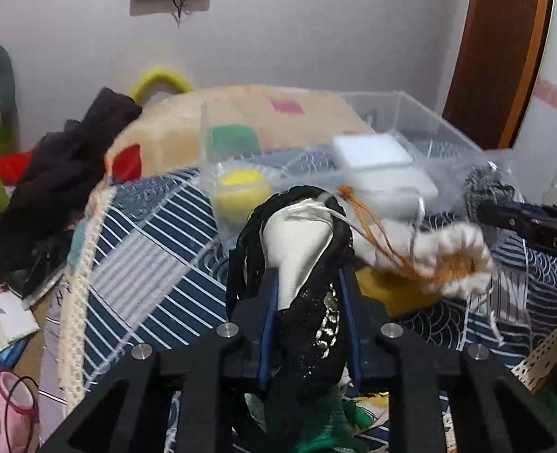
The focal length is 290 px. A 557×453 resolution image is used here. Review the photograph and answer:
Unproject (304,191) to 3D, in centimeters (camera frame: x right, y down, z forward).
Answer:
(1.4, -1.9, 15.8)

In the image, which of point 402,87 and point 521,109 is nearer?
point 521,109

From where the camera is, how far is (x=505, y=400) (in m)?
0.05

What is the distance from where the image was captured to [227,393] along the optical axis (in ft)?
0.22

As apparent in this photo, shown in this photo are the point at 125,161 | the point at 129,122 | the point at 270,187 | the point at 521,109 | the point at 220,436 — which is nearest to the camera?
the point at 220,436

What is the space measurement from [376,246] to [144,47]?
1541mm

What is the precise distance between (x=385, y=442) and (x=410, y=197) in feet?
0.65

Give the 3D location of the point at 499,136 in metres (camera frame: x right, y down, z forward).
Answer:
(1.559, -0.616, 1.519)

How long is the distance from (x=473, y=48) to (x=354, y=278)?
2390 millimetres

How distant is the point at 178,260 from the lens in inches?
9.09

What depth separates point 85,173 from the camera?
0.57m

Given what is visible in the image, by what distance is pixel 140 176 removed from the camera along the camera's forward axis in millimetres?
518

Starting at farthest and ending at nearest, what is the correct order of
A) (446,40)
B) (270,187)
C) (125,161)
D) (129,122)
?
(446,40) > (129,122) > (125,161) > (270,187)

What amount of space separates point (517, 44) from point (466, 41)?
478mm

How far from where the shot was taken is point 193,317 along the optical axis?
19.6 cm

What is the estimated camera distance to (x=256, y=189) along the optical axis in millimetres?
188

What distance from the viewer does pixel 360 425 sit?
129mm

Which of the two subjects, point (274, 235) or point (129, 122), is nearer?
point (274, 235)

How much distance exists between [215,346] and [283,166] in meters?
0.27

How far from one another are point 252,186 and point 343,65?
1.75 meters

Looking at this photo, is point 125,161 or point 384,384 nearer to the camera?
point 384,384

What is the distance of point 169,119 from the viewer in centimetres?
57.3

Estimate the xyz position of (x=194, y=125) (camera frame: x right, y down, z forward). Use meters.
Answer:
(-0.182, -0.209, 0.564)
